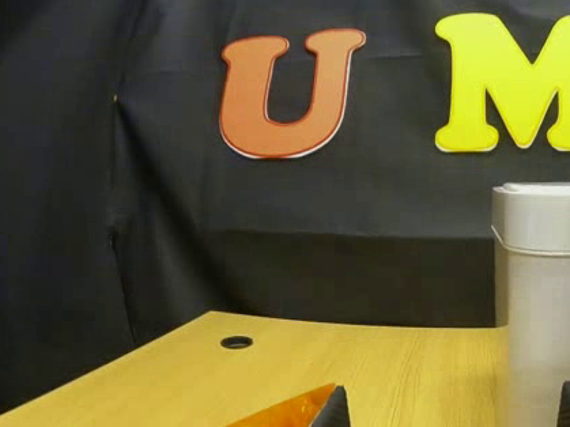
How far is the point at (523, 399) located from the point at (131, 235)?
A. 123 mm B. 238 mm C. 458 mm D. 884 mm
D
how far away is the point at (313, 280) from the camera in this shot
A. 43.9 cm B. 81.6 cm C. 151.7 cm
B
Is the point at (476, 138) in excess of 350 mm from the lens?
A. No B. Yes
B
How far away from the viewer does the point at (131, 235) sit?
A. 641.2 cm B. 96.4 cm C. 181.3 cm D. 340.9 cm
B
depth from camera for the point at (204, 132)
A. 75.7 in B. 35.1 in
B
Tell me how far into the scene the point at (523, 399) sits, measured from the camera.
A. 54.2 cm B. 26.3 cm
B
